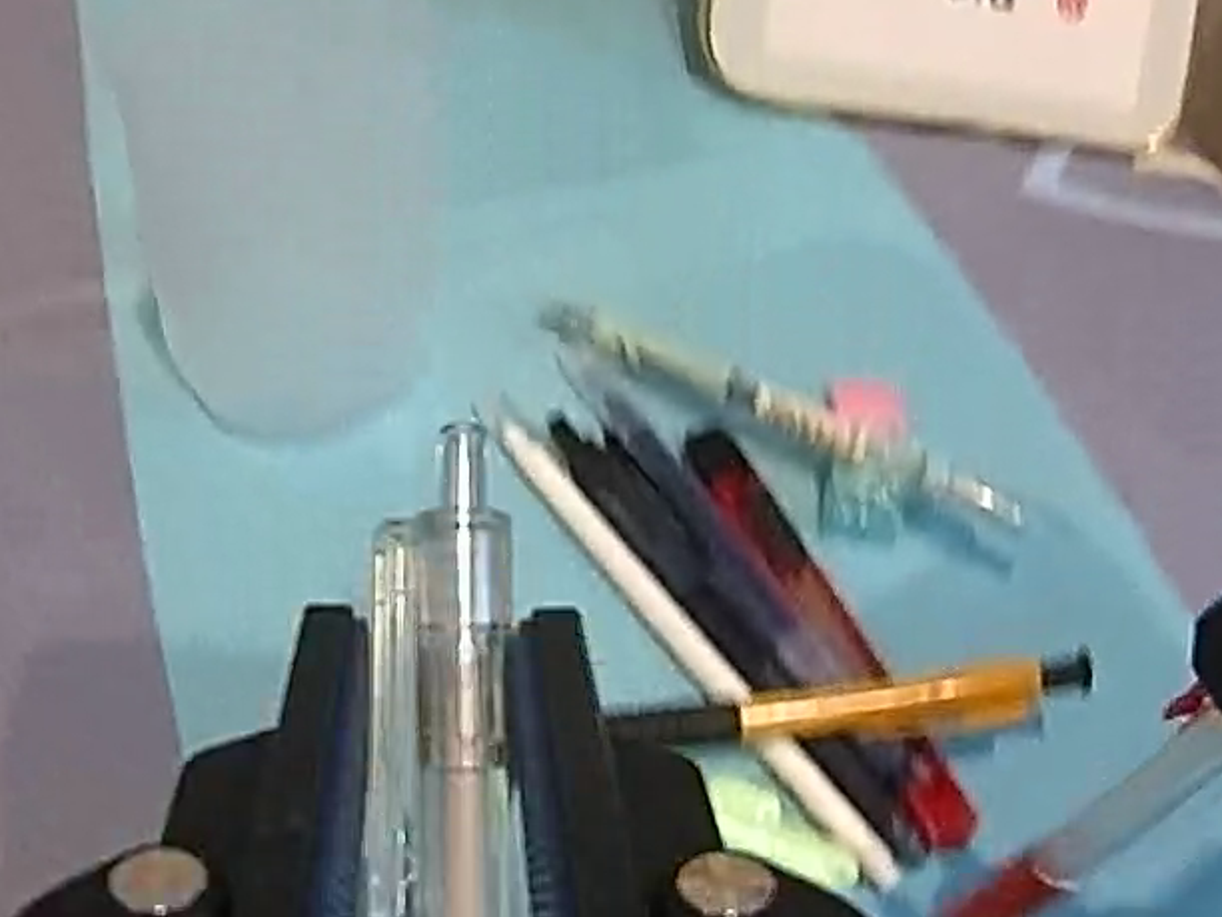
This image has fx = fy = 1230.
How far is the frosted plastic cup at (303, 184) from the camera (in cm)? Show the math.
Actual size ~ 9.5 cm
Edges: (137, 222), (435, 155)
Size in pixels = sqrt((435 - 137)**2 + (222 - 155)**2) = 305 px
Depth = focal length * actual size / size in pixels = 1230 * 9.5 / 305 = 38.3 cm
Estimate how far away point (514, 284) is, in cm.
34.6
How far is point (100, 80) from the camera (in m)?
0.405
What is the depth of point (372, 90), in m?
0.406
